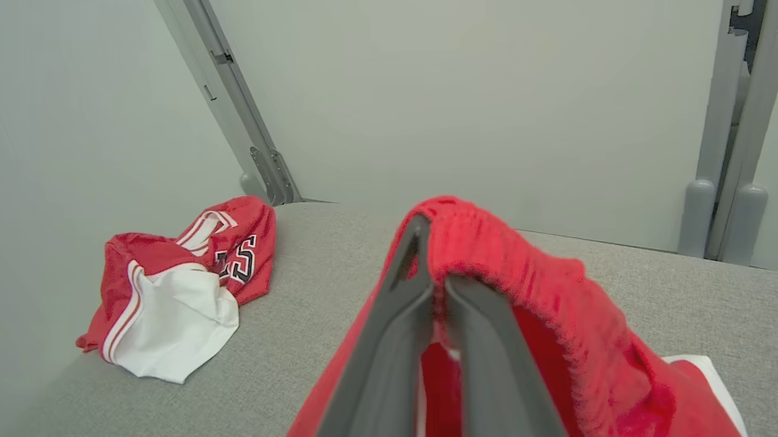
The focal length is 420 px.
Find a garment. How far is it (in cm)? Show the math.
Position in the image: (180, 282)
Endpoints: (105, 258), (246, 302)
Span in the image = sqrt((246 - 105)^2 + (302 - 258)^2) = 148 px
True span ≈ 14.3 cm
Depth = focal length * true span / span in the image = 420 * 14.3 / 148 = 40.6 cm
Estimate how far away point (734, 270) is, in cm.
37.1
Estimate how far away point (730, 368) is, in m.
0.285
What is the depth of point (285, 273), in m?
0.473
